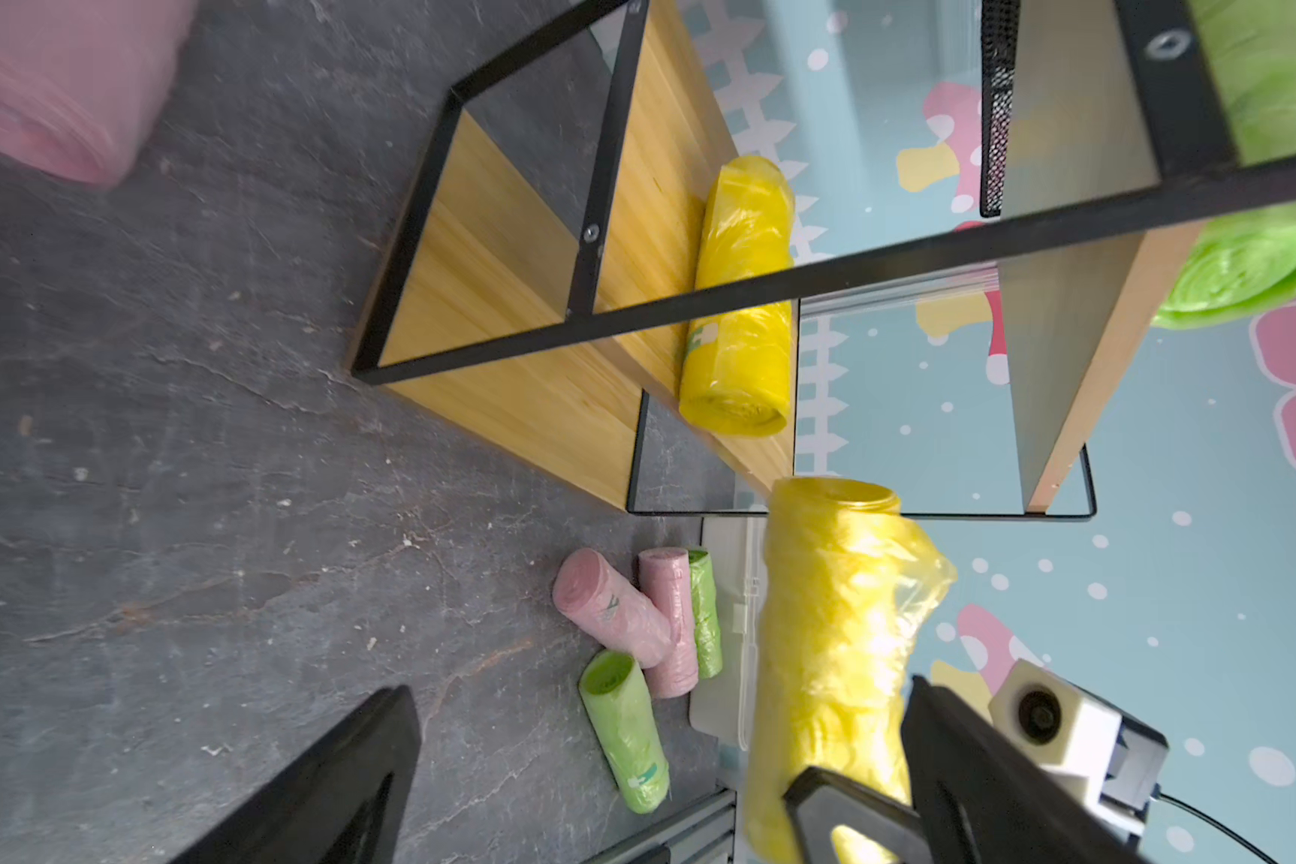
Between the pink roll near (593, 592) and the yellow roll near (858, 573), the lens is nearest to the yellow roll.
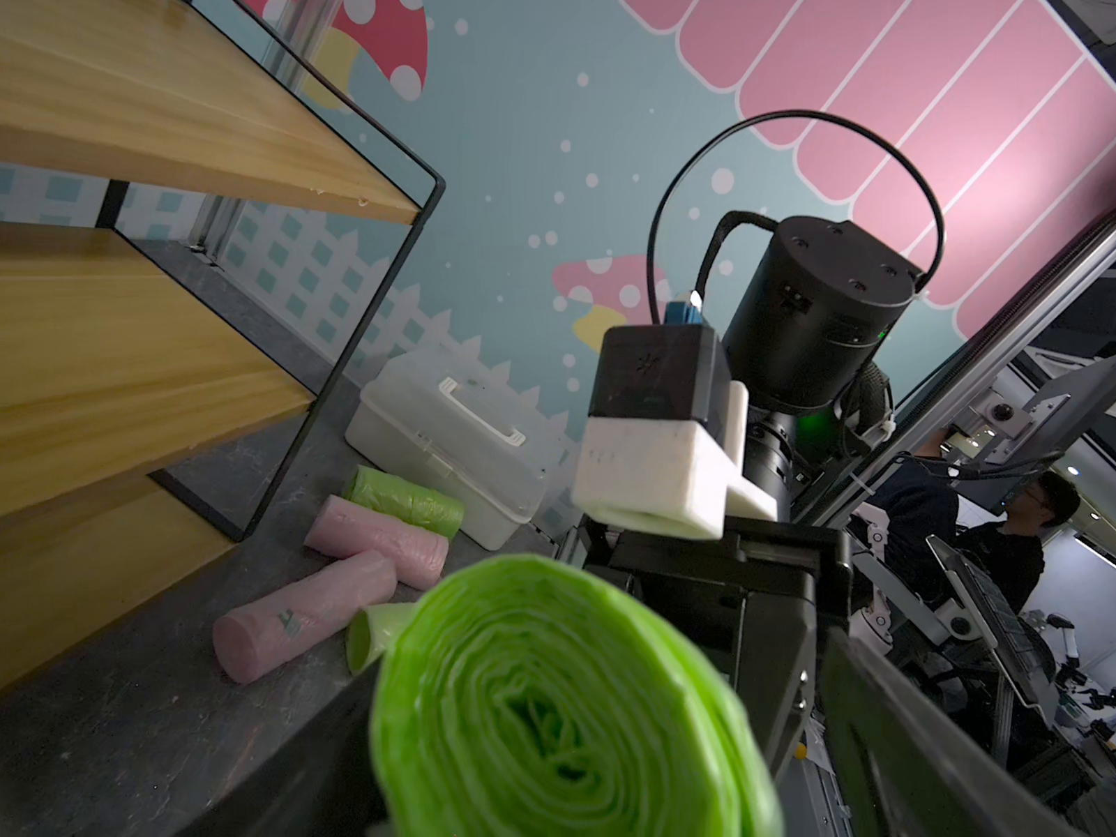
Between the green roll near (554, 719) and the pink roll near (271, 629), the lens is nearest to the green roll.
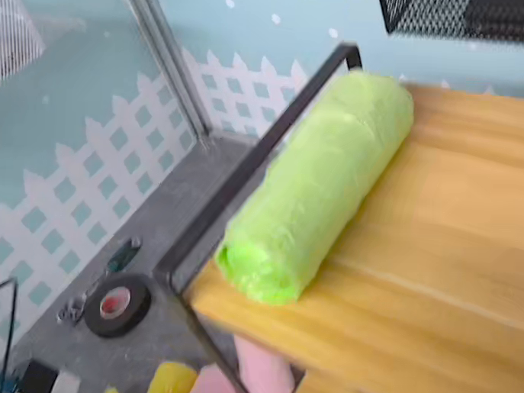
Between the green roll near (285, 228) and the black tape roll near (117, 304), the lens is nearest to the green roll.
